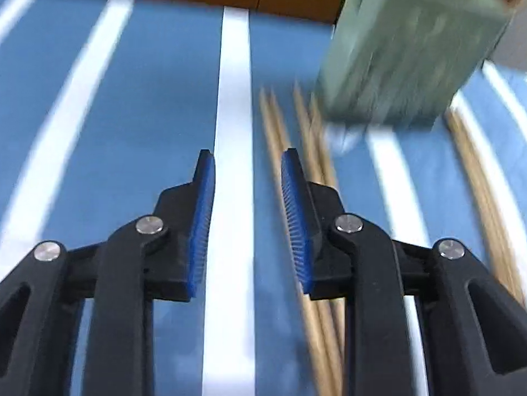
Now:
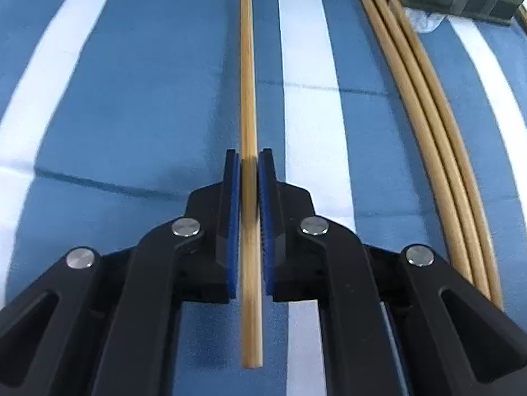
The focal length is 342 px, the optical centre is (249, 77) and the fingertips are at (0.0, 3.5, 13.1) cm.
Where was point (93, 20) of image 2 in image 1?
[74, 134]
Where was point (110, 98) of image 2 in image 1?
[89, 202]
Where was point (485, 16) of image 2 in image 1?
[405, 124]
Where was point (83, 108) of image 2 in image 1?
[71, 212]
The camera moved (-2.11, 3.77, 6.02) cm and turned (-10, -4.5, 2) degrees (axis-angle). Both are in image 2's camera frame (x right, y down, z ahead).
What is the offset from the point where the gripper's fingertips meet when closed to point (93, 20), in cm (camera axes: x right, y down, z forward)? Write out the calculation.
Match in image 1: (74, 134)
Lens distortion: too large to triangulate
Estimated depth ≈ 17.6 cm
Right of the camera ≈ -8.8 cm
Down from the camera ≈ -3.2 cm
From the fingertips = (right, down, depth) - fingertips = (-8.8, -3.2, 17.6) - (0.0, 3.5, 13.1) = (-8.8, -6.7, 4.5) cm
If I closed now, would that point be between the fingertips? no
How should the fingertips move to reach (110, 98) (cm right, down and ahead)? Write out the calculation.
Match in image 1: (89, 202)
Lens distortion: too large to triangulate
Estimated depth ≈ 14.6 cm
Right of the camera ≈ -6.3 cm
Down from the camera ≈ 0.9 cm
From the fingertips = (right, down, depth) - fingertips = (-6.3, 0.9, 14.6) - (0.0, 3.5, 13.1) = (-6.3, -2.6, 1.5) cm
If I closed now, would that point be between the fingertips? no
